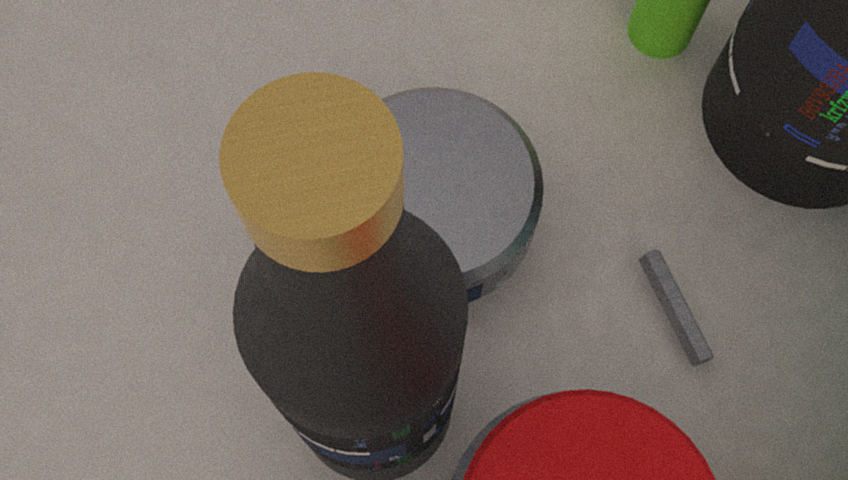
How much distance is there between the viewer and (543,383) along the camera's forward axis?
37.7 cm

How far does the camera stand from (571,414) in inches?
10.08

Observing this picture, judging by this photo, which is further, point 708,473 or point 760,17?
point 760,17

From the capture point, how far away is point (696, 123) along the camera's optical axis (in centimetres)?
41.5

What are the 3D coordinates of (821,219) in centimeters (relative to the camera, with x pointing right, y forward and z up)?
(16.6, 40.1, 0.9)

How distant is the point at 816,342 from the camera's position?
38.3cm

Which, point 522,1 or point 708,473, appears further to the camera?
point 522,1

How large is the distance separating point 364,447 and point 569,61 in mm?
222

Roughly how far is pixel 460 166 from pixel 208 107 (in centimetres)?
12.1

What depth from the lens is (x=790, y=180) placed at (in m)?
0.384

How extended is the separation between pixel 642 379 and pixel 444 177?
0.365 feet

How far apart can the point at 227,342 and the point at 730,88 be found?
224mm

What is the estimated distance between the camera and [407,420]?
0.819ft

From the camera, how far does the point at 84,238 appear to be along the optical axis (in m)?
0.397

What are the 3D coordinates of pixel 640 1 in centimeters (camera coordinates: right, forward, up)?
(9.1, 40.6, 10.1)

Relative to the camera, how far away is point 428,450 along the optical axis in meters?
0.339

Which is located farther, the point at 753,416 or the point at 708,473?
the point at 753,416
